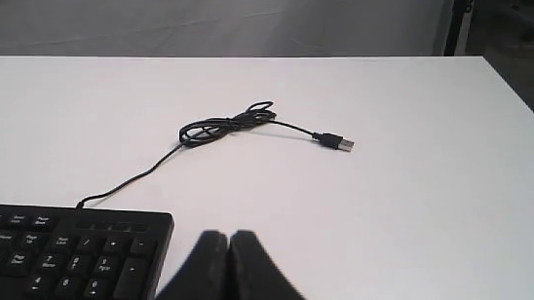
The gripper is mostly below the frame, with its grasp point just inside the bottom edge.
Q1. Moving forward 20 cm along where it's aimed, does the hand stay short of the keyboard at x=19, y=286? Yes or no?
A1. No

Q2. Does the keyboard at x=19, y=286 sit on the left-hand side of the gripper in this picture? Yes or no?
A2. Yes

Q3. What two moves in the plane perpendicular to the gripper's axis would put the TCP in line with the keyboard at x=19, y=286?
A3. Left 13.0 cm / down 11.6 cm

